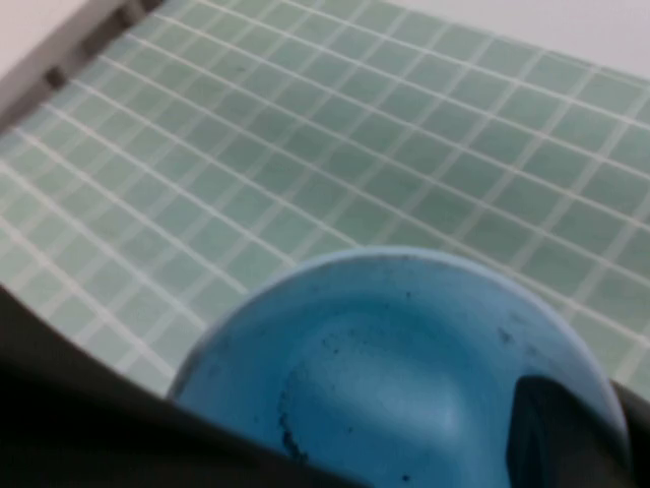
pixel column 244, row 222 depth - 17.8 inches
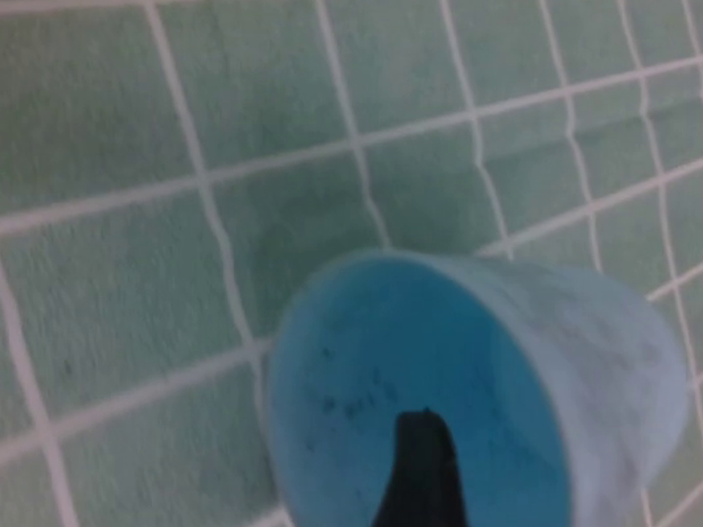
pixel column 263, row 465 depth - 7.3 inches
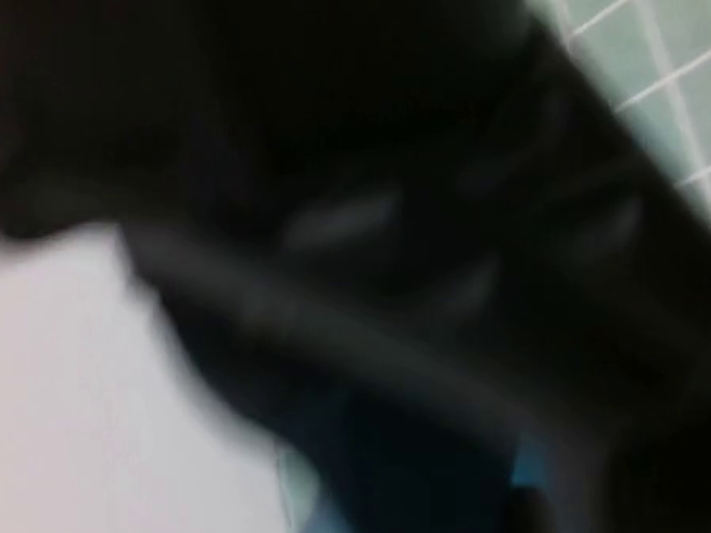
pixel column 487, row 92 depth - 3.8 inches
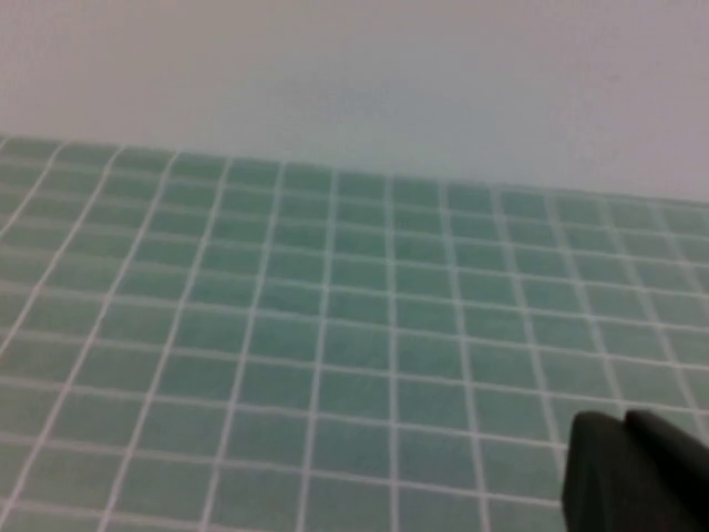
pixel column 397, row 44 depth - 21.4 inches
